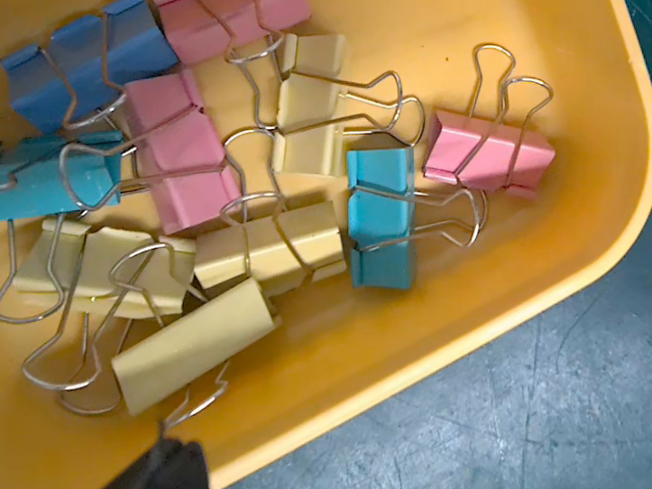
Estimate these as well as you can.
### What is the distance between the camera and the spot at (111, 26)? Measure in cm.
It's 22.9 cm away.

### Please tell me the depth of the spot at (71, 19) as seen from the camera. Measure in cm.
Estimated at 23.7 cm.

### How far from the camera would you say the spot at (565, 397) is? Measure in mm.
The camera is 266 mm from the spot at (565, 397).

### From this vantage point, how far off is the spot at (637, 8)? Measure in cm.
Maybe 24.7 cm.

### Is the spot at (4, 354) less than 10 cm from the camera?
No

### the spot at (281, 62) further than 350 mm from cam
No

